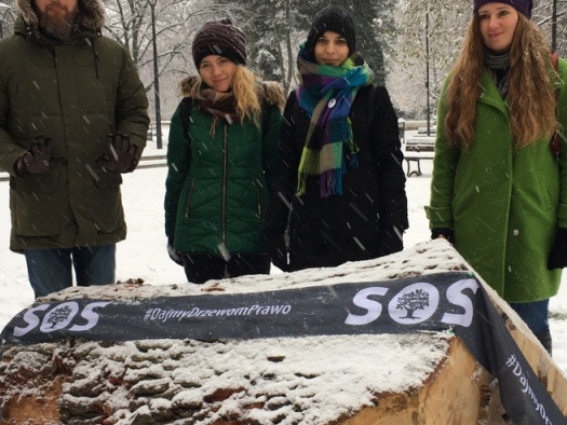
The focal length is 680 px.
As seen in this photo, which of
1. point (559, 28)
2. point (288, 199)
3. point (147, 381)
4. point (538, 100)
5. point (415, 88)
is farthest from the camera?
point (415, 88)

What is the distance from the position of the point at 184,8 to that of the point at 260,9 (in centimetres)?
1054

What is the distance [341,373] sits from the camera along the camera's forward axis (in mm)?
2002

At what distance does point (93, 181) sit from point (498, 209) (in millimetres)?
1928

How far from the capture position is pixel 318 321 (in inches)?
88.3

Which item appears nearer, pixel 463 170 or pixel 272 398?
pixel 272 398

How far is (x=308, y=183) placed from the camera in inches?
132

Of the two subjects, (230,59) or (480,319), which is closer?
(480,319)

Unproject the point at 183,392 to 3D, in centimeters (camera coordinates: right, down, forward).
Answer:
(-33, 60, 228)

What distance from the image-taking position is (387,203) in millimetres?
3282

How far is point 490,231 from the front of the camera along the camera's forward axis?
9.66 feet

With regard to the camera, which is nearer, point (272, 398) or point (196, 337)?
point (272, 398)

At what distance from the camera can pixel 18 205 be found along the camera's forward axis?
332 cm

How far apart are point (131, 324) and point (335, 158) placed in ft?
4.04

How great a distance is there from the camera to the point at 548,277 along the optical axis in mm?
2985

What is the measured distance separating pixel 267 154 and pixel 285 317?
1.47 metres

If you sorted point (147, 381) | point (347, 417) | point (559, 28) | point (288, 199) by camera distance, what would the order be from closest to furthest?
1. point (347, 417)
2. point (147, 381)
3. point (288, 199)
4. point (559, 28)

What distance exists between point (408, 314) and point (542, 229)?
44.7 inches

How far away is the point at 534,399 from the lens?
2.09 metres

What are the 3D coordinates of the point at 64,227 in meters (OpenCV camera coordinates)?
(-1.05, 0.07, 3.32)

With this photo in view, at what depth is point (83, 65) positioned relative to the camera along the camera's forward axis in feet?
11.0

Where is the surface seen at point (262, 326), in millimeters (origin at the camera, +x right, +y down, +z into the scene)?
(-69, 391, 2323)

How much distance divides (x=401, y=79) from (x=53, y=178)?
53.7 meters
